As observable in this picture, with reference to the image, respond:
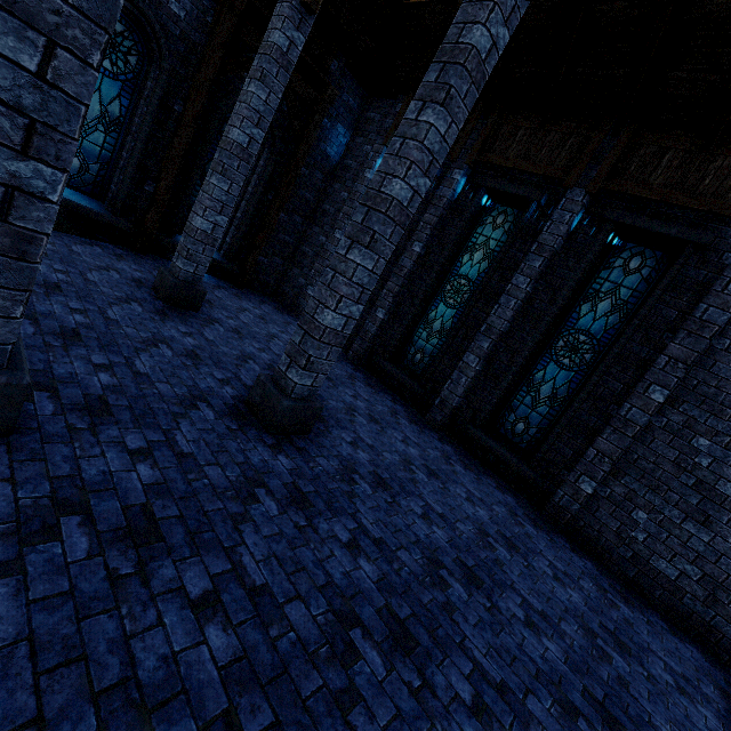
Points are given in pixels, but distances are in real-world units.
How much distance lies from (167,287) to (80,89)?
5.09m

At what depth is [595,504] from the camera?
6.46 metres

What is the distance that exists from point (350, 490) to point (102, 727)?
2918mm

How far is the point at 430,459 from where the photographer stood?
661 cm

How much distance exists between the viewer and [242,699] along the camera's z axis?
78.7 inches

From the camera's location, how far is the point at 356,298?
14.6ft

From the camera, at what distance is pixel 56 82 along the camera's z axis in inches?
79.9

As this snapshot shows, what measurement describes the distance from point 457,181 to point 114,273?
7.86m

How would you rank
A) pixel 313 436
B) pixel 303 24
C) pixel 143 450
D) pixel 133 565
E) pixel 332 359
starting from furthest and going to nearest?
pixel 303 24
pixel 313 436
pixel 332 359
pixel 143 450
pixel 133 565

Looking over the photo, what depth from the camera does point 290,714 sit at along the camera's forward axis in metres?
2.05

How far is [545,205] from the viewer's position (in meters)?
7.91

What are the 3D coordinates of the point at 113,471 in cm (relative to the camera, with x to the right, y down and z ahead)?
(-201, 84, 291)

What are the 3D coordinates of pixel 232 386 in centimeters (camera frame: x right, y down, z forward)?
(-191, 30, 526)

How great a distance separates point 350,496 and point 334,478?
31cm

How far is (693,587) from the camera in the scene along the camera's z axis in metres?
5.57

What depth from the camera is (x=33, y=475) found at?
2541 millimetres

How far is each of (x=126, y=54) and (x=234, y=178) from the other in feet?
14.6

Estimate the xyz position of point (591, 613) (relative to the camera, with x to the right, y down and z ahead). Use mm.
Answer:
(2867, 3157, 4645)

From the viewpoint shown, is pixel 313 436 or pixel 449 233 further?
pixel 449 233

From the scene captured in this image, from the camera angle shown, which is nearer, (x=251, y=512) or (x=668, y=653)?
(x=251, y=512)

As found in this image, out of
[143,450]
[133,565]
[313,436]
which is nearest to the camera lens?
[133,565]

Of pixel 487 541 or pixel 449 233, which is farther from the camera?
pixel 449 233

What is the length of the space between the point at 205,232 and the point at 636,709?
863cm
